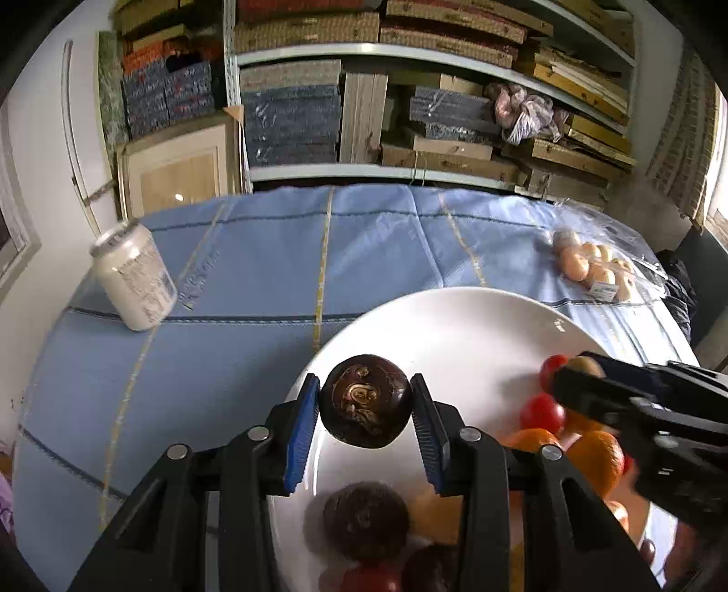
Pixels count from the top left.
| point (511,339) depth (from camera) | 20 cm |
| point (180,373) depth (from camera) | 18 cm |
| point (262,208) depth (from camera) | 34 cm |
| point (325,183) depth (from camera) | 109 cm |
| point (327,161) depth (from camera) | 105 cm |
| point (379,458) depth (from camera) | 15 cm |
